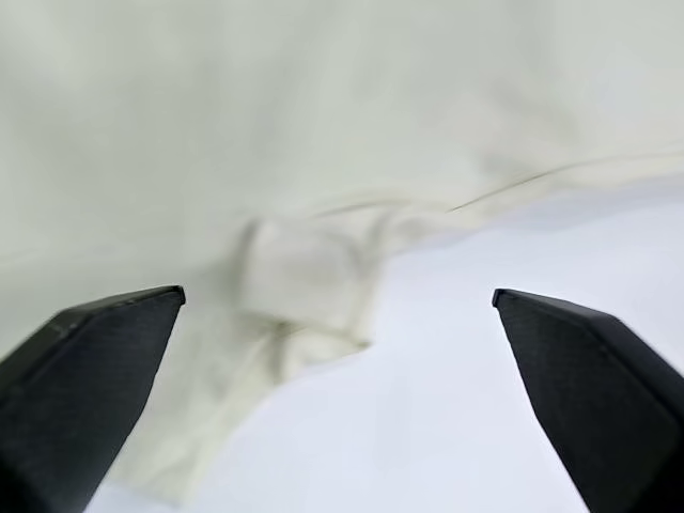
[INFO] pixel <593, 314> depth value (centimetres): 6.7
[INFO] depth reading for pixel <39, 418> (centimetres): 5.2
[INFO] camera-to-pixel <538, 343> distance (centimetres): 7.9
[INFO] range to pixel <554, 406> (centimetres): 7.2
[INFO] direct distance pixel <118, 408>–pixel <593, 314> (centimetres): 10.4
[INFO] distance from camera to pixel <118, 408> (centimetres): 7.2
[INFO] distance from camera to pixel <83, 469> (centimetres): 6.2
